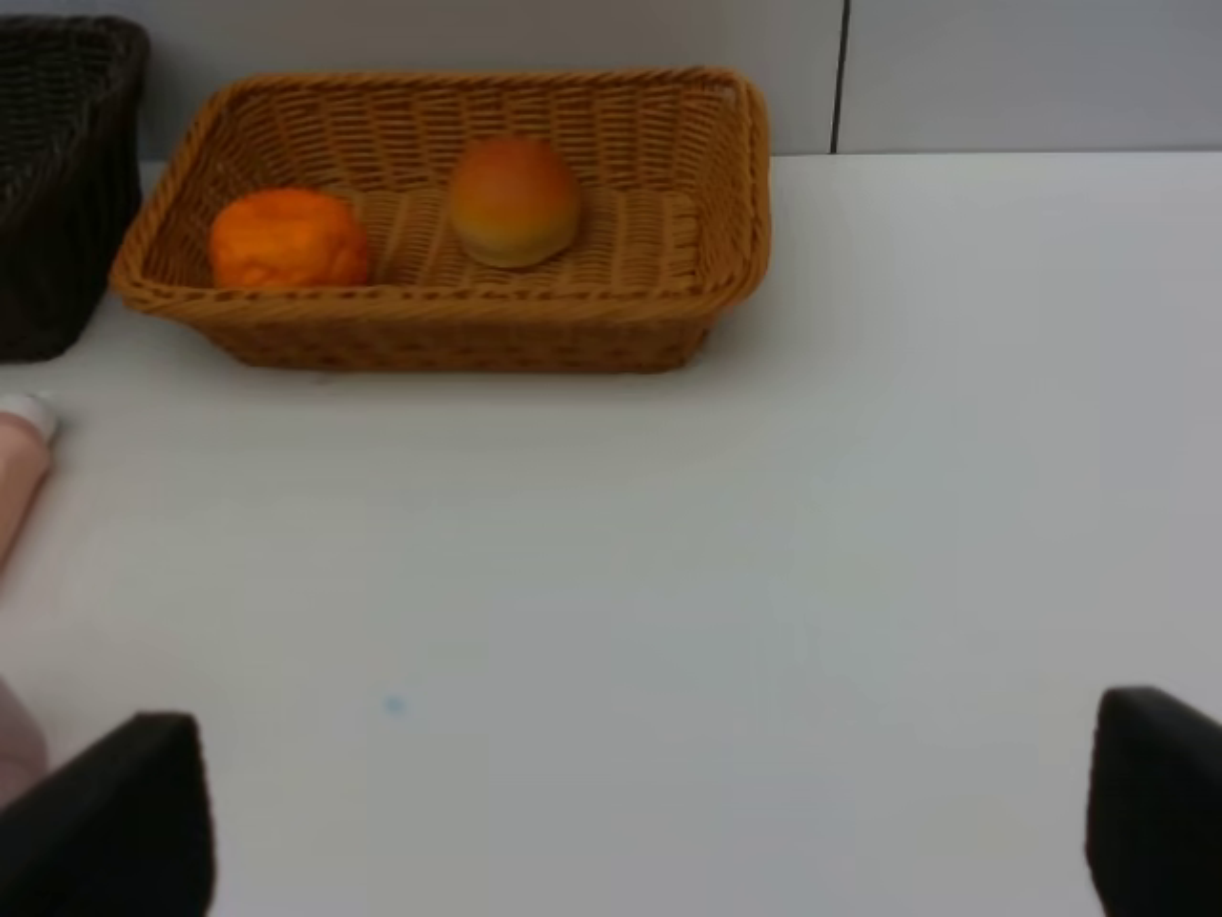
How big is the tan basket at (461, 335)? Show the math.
Actual span ~ 29.1 cm
Edges: (129, 228), (771, 218)
Apparent span = sqrt((771 - 129)**2 + (228 - 218)**2) = 642 px
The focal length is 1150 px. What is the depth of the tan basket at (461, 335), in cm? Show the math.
Distance from the camera = focal length * actual span / apparent span = 1150 * 29.1 / 642 = 52.1 cm
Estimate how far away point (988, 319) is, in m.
0.552
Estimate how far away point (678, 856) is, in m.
0.383
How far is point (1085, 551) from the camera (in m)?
0.457
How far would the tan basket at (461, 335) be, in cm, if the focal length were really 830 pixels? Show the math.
Distance from the camera = focal length * actual span / apparent span = 830 * 29.1 / 642 = 37.6 cm
